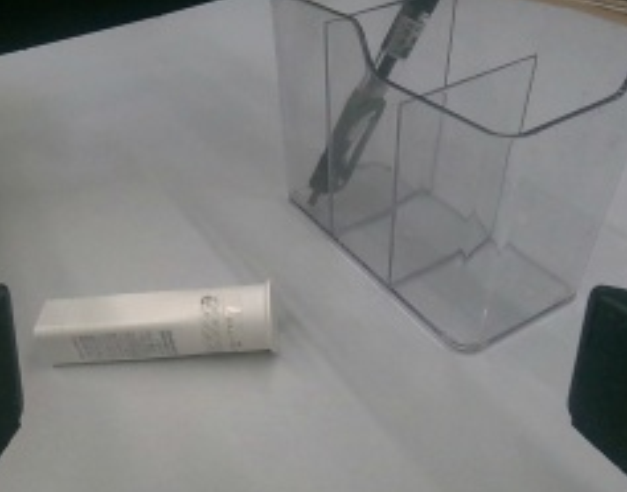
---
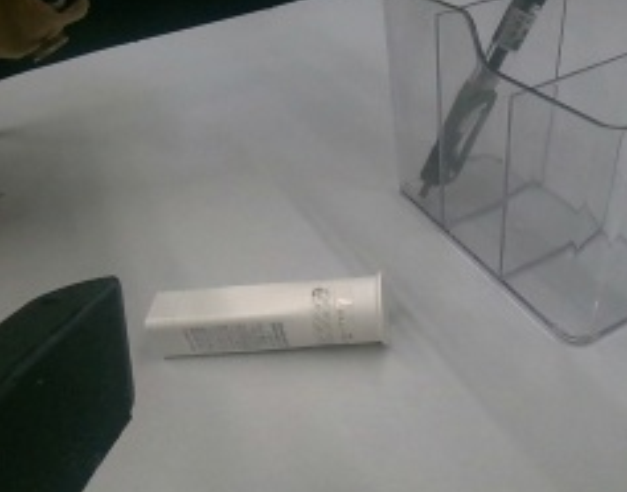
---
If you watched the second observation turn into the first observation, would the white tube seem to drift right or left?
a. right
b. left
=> b.
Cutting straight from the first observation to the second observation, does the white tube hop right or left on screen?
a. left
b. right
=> b.
